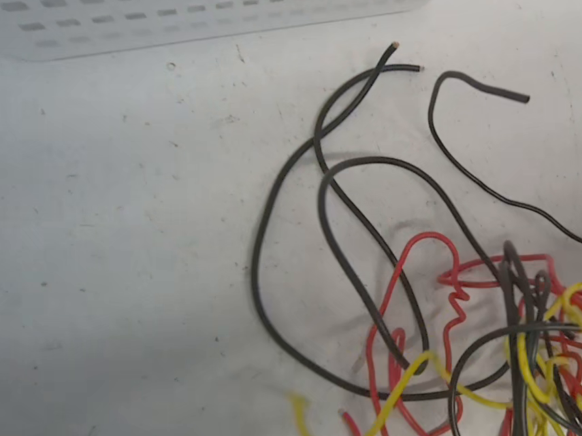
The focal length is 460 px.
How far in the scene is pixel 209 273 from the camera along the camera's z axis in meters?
0.218

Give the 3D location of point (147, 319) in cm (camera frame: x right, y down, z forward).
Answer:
(-5.2, 3.9, 21.1)

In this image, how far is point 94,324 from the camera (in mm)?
209

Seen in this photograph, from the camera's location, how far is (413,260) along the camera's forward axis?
22.3cm

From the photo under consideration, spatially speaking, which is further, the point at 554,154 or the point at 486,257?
the point at 554,154

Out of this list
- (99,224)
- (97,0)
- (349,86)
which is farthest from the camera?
(349,86)

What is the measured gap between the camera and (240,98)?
0.794 ft

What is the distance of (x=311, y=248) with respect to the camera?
8.79 inches

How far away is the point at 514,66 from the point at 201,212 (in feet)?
0.636

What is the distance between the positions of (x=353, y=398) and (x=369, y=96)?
143 mm

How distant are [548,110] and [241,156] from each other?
0.179m

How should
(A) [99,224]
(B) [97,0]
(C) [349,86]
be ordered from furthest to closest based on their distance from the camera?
1. (C) [349,86]
2. (A) [99,224]
3. (B) [97,0]

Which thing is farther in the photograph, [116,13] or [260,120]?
[260,120]

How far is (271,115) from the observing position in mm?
241

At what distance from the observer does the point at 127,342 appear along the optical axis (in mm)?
208

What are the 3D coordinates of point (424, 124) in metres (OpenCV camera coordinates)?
(0.072, -0.048, 0.246)

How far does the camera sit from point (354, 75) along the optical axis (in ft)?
0.814

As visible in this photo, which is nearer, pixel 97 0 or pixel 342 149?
pixel 97 0

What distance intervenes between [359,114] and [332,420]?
141mm

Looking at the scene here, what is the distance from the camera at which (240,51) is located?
250 millimetres

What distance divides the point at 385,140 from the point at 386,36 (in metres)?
0.060

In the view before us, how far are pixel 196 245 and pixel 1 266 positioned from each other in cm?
6.2

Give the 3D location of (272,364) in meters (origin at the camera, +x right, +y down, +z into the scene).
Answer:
(-0.006, 0.059, 0.208)
